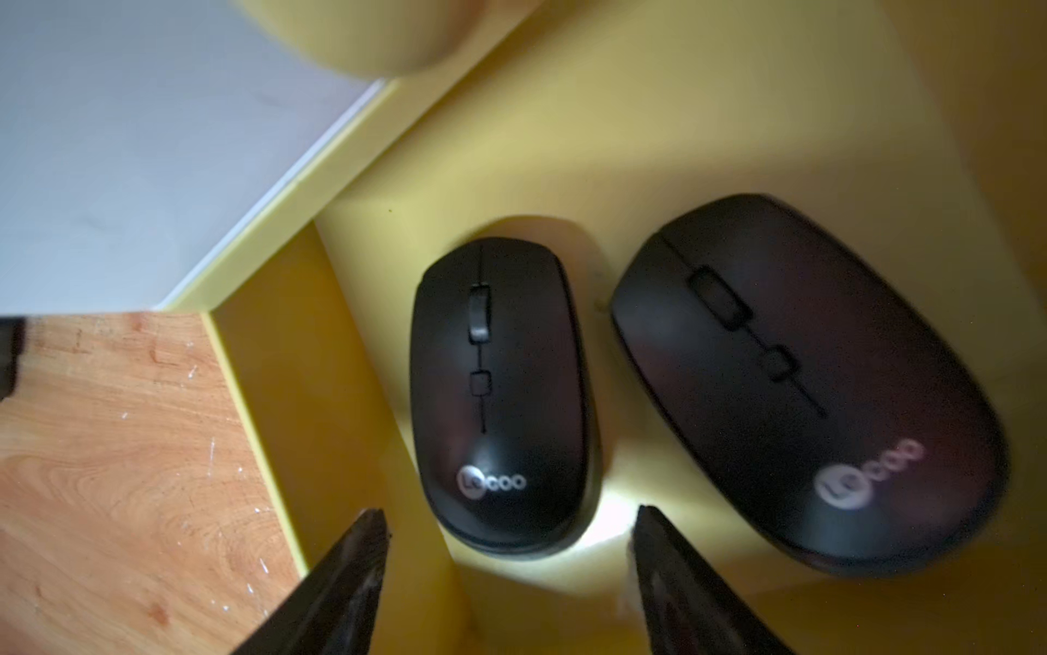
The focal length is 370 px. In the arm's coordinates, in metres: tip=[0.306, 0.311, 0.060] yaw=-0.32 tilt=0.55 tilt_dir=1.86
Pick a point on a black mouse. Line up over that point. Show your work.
Black mouse: pixel (830, 415)
Going straight down, the gripper lands at: (522, 520)
Offset right in the picture ≈ 0.069 m
Offset up in the picture ≈ 0.032 m
Picture right, in the arm's axes = (cos(yaw), sin(yaw)) = (cos(-0.32), sin(-0.32)) = (0.949, -0.315)
Picture up, in the arm's axes = (-sin(yaw), cos(yaw)) = (0.315, 0.949)
Move = offset right × picture right + offset up × picture up = 0.069 × (0.949, -0.315) + 0.032 × (0.315, 0.949) = (0.076, 0.009) m
Target = tip + move = (0.306, 0.311) + (0.076, 0.009) = (0.382, 0.320) m
Length of the move = √(0.076² + 0.009²) = 0.077 m
Lined up to begin with (within 0.02 m)? 0.077 ≥ 0.02, so no
